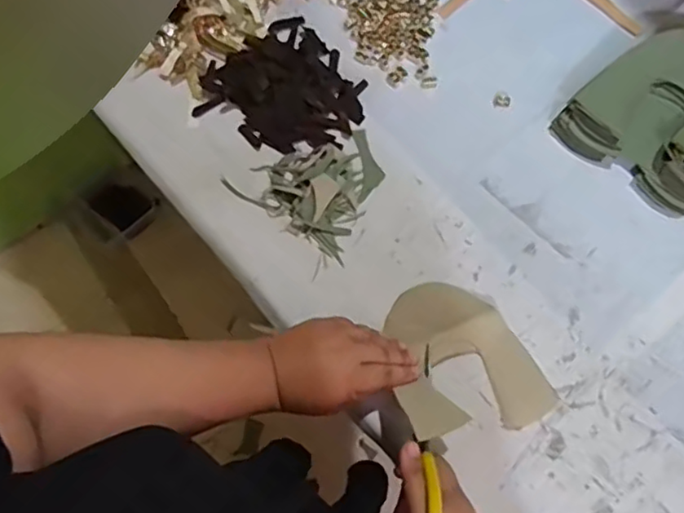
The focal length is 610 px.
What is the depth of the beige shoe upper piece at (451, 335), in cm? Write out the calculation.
Opposite edges: (397, 395), (558, 397)
Physical size ≈ 14.9 cm
Size in pixels = √((558 - 397)² + (397 - 395)²) = 161 px
Depth = focal length · physical size / size in pixels = 610 · 14.9 / 161 = 56.5 cm
